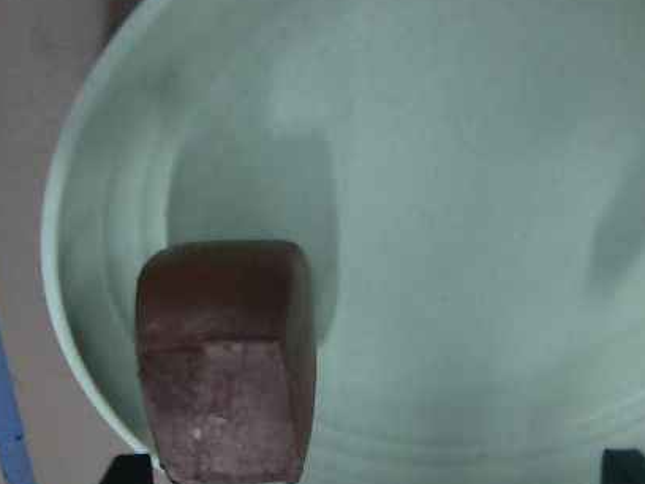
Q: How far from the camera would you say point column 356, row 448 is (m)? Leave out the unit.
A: 0.223
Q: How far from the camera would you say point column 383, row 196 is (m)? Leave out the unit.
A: 0.171
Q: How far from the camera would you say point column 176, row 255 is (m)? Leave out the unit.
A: 0.154
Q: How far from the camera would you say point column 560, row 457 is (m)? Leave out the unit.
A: 0.224
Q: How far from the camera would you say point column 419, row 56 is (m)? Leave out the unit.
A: 0.149
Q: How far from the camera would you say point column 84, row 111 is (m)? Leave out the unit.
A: 0.129
